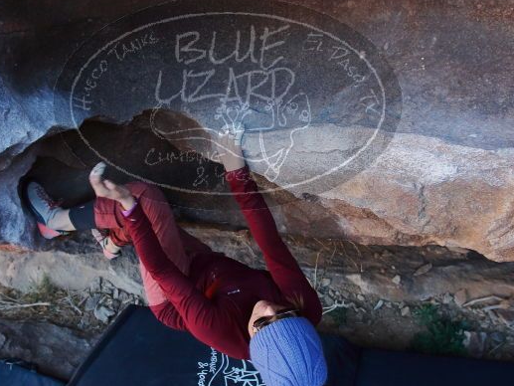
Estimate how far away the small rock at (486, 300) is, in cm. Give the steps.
Endpoints: (462, 304), (505, 299)
True size ≈ 15.6 cm
Size in the image = √((505 − 462)² + (304 − 299)²) = 43 px
Focal length ≈ 550 px
Depth = focal length × true size / size in the image = 550 × 15.6 / 43 = 199.5 cm
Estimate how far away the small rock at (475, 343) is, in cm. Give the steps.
Endpoints: (462, 342), (487, 342)
True size ≈ 8.6 cm
Size in the image = 487 − 462 = 25 px
Depth = focal length × true size / size in the image = 550 × 8.6 / 25 = 189.2 cm
